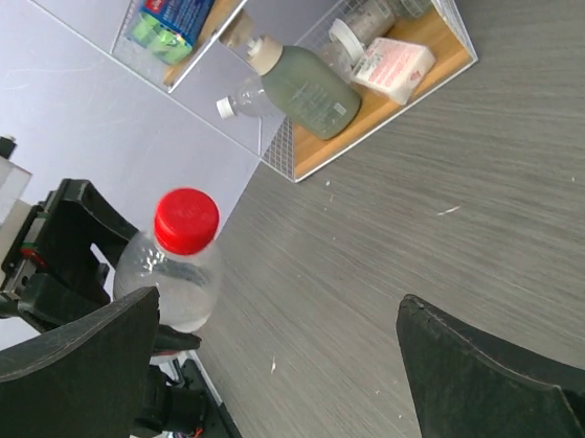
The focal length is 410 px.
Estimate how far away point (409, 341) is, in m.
0.133
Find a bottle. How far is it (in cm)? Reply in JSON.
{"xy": [175, 258], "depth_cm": 22.3}
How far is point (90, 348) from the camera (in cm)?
9.8
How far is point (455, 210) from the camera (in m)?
0.424
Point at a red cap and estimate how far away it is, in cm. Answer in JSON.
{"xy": [187, 213], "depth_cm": 20.0}
